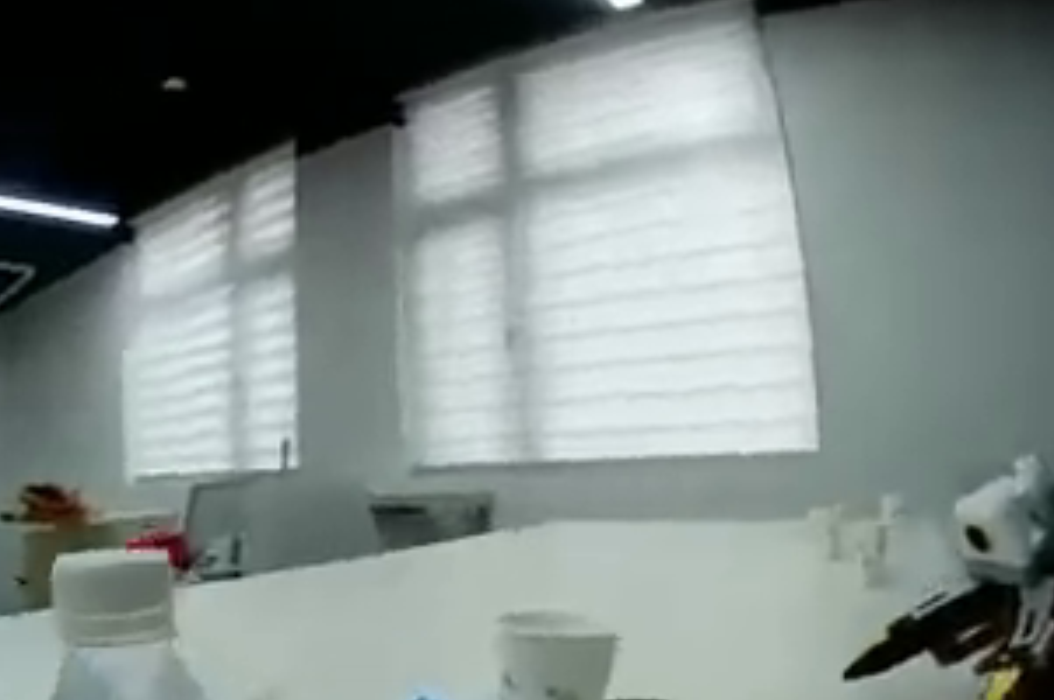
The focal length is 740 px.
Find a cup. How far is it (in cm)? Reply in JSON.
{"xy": [555, 656], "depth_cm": 39.1}
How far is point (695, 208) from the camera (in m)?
2.552
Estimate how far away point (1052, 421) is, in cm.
190.9
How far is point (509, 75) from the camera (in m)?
2.916
